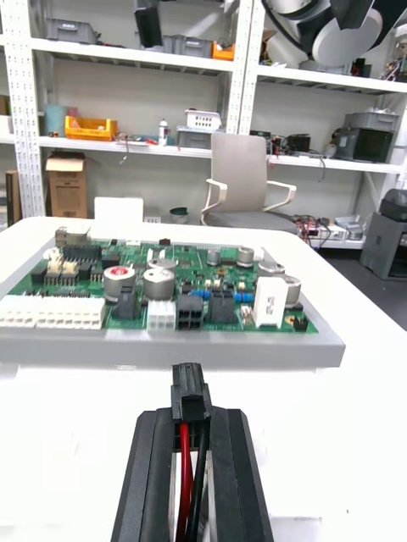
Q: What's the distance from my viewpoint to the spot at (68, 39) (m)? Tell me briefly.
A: I'd estimate 2.02 m.
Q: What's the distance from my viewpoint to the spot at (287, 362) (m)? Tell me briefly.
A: I'd estimate 0.17 m.
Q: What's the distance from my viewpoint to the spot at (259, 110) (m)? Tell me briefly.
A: I'd estimate 2.77 m.
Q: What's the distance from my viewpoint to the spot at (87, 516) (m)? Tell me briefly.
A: I'd estimate 0.21 m.
